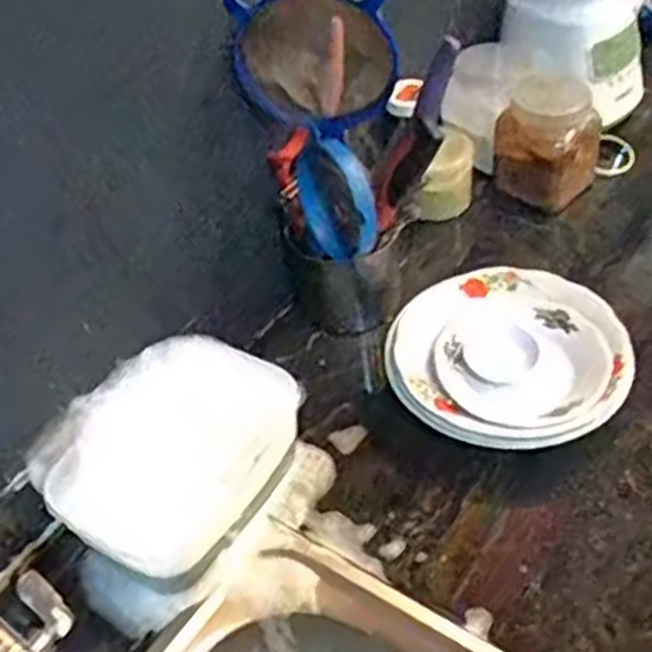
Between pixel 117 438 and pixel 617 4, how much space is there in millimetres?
762

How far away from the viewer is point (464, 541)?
708 mm

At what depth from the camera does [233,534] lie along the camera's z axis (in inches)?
27.39

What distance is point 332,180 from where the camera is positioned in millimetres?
768

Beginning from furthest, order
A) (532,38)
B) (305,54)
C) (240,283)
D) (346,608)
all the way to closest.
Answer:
(532,38) > (240,283) > (305,54) > (346,608)

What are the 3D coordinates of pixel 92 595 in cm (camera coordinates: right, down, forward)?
(-18.5, 21.5, 69.7)

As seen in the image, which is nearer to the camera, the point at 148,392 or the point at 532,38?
the point at 148,392

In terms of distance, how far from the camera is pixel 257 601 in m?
0.683

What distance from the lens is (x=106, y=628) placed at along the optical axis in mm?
687

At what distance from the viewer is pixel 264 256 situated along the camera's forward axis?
2.744ft

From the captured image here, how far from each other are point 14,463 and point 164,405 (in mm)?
121

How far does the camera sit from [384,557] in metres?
0.695

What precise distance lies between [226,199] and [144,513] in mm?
290

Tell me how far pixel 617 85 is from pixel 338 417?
0.569 m

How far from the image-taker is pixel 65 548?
0.717 metres

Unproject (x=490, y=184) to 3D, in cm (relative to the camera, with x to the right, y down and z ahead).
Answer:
(19.8, -17.0, 101.3)

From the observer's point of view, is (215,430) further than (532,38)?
No

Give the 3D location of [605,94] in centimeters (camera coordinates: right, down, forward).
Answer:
(35.0, -29.1, 104.9)

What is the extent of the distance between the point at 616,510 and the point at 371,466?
0.698 ft

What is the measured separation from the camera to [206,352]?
2.377 feet

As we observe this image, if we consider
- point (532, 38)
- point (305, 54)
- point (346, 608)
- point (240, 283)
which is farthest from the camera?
point (532, 38)

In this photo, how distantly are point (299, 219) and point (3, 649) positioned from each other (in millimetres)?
522
